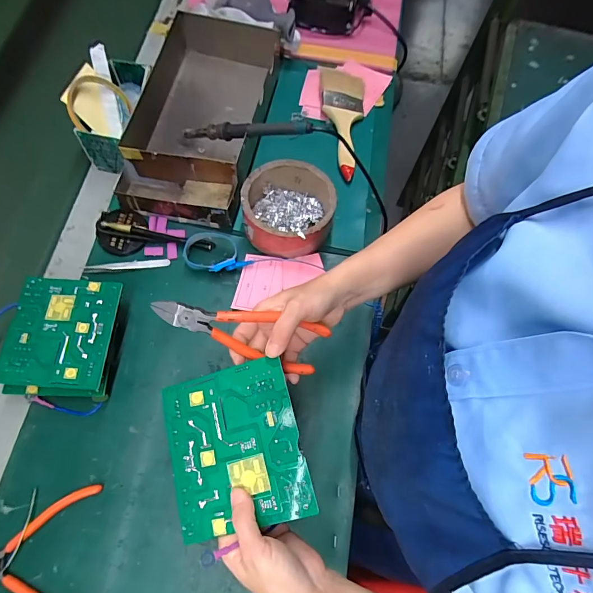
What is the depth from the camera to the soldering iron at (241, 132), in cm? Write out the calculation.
Edges: (183, 133), (315, 129)
Actual size parallel to the image plane: about 17.7 cm
Size in pixels = sqrt((315 - 183)^2 + (133 - 129)^2) = 132 px
Focal length: about 370 px
Distance = focal length * actual size / size in pixels = 370 * 17.7 / 132 = 49.6 cm
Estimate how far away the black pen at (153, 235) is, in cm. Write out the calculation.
Edges: (97, 229), (214, 244)
Actual size parallel to the image plane: about 16.1 cm
Size in pixels = sqrt((214 - 97)^2 + (244 - 229)^2) = 118 px
Distance = focal length * actual size / size in pixels = 370 * 16.1 / 118 = 50.5 cm
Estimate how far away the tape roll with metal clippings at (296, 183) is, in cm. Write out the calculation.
Edges: (289, 159), (289, 258)
Actual size parallel to the image plane: about 13.4 cm
Size in pixels = 258 - 159 = 99 px
Distance = focal length * actual size / size in pixels = 370 * 13.4 / 99 = 50.1 cm
